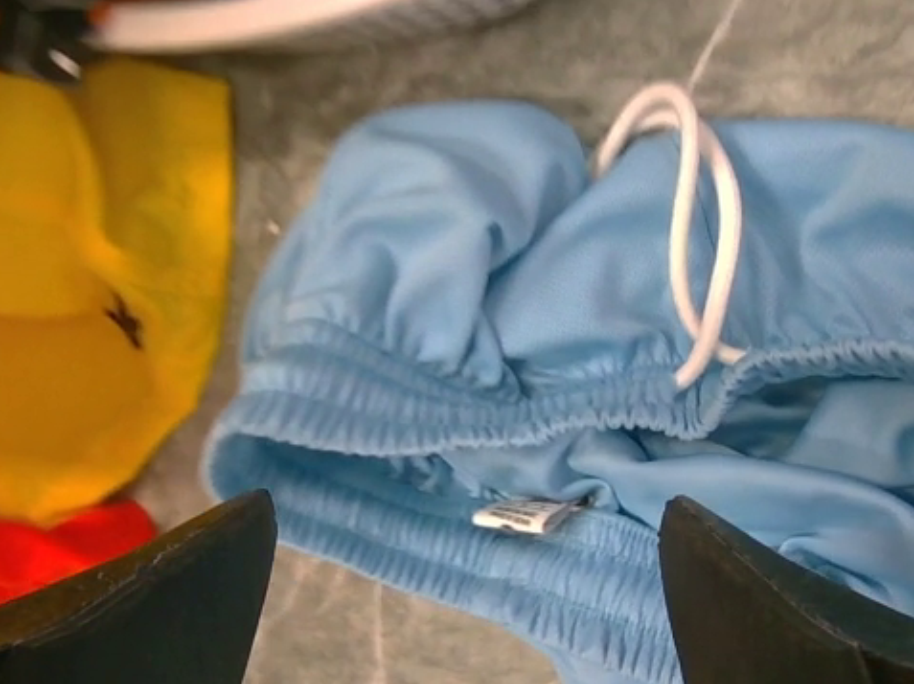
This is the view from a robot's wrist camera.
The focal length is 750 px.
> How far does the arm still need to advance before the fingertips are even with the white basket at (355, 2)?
0.145 meters
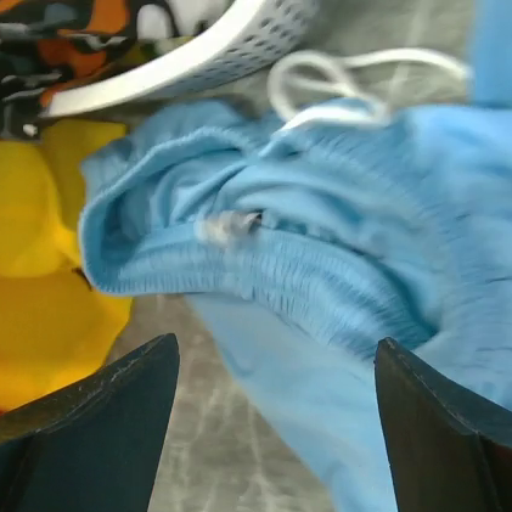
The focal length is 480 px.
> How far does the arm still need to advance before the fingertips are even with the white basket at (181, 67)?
0.144 meters
